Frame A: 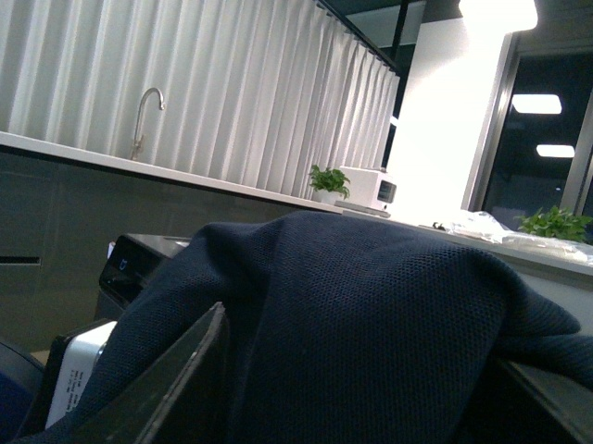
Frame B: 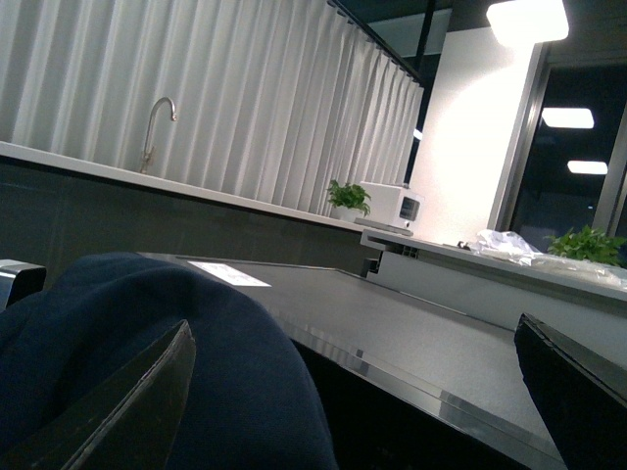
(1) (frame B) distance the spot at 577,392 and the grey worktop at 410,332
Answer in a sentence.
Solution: Measured in 3D, the distance from the spot at 577,392 to the grey worktop at 410,332 is 0.429 m.
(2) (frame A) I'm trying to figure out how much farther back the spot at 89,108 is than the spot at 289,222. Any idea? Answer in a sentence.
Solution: Depth-wise, the spot at 89,108 exceeds the spot at 289,222 by 1.674 m.
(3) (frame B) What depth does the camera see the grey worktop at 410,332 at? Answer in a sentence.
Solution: The camera sees the grey worktop at 410,332 at a depth of 0.493 m.
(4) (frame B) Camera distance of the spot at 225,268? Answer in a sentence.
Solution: The camera is separated from the spot at 225,268 by 0.648 m.
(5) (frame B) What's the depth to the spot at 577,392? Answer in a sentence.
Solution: The photo places the spot at 577,392 at a depth of 0.078 m.
